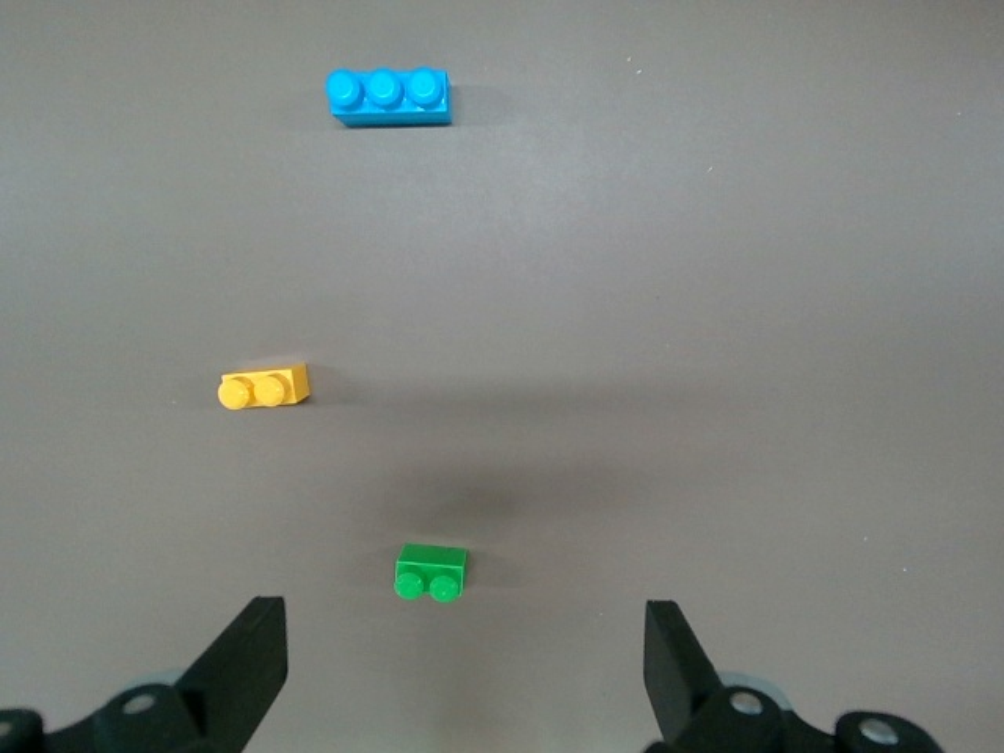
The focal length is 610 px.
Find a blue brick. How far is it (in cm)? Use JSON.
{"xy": [367, 98], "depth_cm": 48.5}
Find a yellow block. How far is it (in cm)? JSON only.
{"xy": [280, 385], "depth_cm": 51.7}
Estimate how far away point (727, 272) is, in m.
0.545
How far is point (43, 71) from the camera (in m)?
0.518
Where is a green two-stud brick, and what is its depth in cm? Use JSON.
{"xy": [427, 568], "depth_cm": 56.1}
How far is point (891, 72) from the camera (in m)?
0.512
